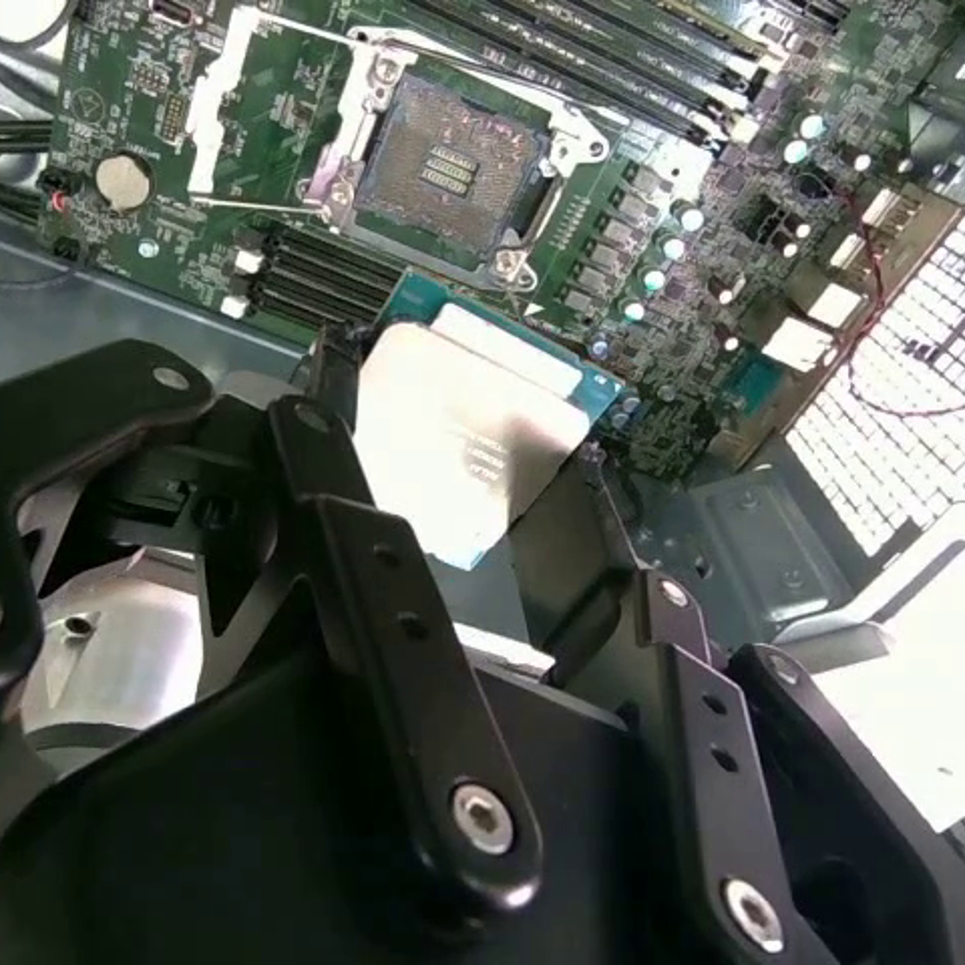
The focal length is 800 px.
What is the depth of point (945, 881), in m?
0.085
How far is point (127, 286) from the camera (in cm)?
32.8
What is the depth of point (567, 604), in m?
0.133
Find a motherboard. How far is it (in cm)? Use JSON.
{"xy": [624, 175], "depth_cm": 29.9}
